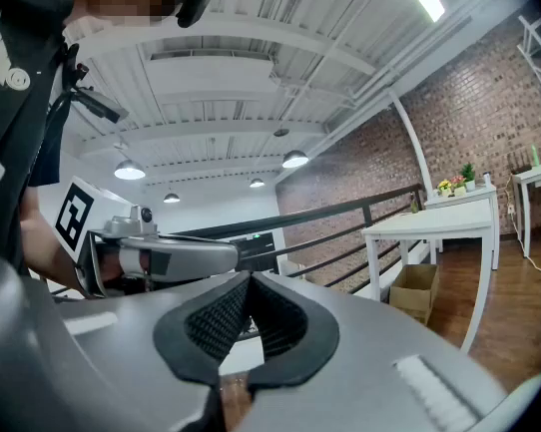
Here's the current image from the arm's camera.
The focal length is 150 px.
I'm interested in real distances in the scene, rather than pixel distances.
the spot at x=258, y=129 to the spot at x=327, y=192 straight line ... 2.32 metres
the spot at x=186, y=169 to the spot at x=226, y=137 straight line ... 1.75 metres
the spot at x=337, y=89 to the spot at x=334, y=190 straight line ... 2.18 metres
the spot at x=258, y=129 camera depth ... 2.64 metres
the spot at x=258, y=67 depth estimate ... 1.21 metres
